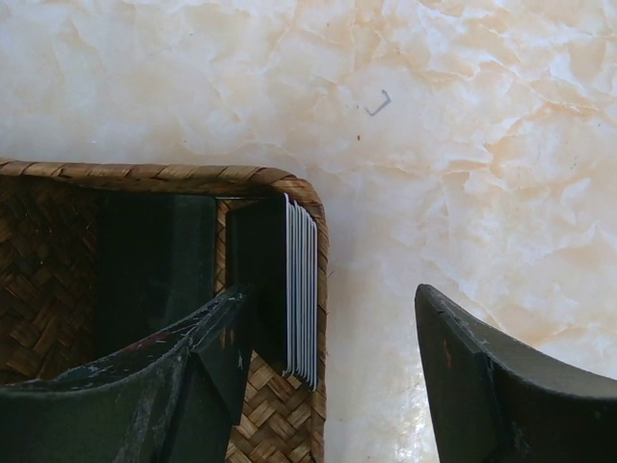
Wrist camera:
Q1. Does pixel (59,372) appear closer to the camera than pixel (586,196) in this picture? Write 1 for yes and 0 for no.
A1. 1

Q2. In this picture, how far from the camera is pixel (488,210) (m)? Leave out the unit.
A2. 0.212

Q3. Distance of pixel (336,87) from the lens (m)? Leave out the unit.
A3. 0.214

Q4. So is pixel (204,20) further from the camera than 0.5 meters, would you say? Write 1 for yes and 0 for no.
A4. 0

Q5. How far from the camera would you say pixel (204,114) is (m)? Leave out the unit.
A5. 0.213

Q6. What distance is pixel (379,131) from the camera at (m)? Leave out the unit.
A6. 0.213

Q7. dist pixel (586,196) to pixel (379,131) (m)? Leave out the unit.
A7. 0.118

